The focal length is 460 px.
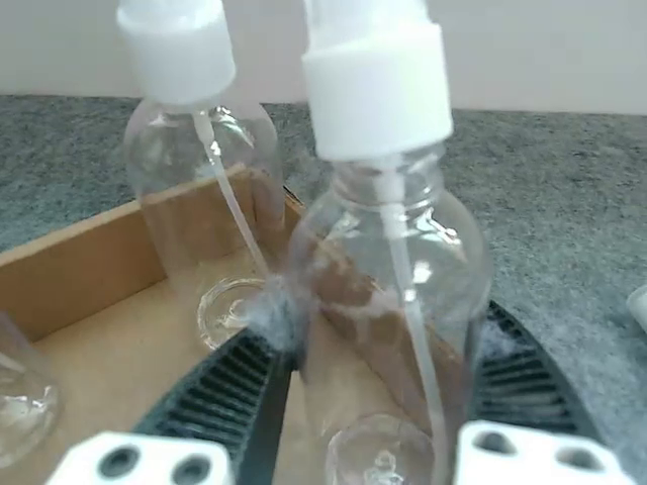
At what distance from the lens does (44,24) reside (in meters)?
0.280

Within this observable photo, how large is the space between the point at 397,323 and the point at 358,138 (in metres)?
0.038

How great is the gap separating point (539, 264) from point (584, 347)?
0.138 feet

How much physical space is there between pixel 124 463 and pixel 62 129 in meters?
0.267

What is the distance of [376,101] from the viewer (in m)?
0.072

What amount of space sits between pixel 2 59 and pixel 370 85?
33.1cm

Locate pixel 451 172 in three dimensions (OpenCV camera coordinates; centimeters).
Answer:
(7.0, -3.8, 25.1)

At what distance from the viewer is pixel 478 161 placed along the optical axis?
25.8 cm

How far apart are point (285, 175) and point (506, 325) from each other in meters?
0.170

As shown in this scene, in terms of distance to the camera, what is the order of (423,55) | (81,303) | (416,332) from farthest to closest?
(81,303) > (416,332) > (423,55)

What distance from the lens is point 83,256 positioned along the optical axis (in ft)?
0.548

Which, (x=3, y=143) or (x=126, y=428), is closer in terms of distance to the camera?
(x=126, y=428)

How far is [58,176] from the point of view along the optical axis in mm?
251

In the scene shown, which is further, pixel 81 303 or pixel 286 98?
pixel 286 98

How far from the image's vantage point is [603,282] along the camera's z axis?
0.649 feet

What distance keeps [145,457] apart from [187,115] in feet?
0.245

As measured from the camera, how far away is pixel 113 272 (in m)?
0.179

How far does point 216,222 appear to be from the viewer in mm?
138

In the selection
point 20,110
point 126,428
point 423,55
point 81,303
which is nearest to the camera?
point 423,55

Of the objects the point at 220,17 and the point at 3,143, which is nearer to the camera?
the point at 220,17

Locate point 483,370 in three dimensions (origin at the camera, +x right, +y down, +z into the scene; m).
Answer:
(0.032, 0.026, 0.092)

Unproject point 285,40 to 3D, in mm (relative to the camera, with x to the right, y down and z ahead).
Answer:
(-23, -122, 277)

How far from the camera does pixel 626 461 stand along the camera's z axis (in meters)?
0.147
